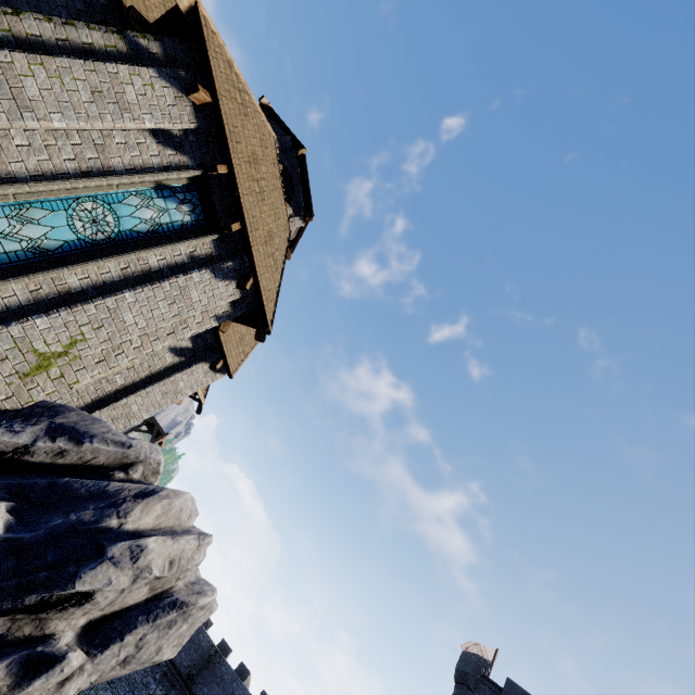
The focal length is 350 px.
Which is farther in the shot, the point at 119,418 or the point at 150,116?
the point at 119,418

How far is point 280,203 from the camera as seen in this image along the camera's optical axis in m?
11.3

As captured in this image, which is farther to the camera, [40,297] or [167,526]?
[167,526]

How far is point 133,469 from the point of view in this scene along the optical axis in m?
7.34

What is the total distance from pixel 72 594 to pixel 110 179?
7040 millimetres

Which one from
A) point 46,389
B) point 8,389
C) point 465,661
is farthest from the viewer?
point 465,661

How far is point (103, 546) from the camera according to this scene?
577 centimetres

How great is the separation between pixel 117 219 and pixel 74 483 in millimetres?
5144

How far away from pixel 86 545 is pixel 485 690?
1058 inches

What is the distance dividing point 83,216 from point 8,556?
18.9ft

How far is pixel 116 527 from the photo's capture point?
6.28m

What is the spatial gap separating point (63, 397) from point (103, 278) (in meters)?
4.59

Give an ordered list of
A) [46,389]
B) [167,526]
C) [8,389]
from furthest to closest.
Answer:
[167,526], [46,389], [8,389]

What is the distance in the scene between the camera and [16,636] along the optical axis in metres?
5.28

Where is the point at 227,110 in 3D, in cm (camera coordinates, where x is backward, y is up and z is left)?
(-776, 530, 268)

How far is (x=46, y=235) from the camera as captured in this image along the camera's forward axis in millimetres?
6258

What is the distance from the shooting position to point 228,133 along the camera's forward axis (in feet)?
25.6

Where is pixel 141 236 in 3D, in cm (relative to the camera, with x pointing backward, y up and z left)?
(-743, 238, 440)

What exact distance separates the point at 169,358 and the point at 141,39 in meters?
8.06

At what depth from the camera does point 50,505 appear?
6.00m

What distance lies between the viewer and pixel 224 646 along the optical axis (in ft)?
102

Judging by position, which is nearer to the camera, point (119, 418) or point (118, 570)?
point (118, 570)

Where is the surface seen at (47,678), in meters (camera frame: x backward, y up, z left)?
(-5.17, -4.92, 4.47)
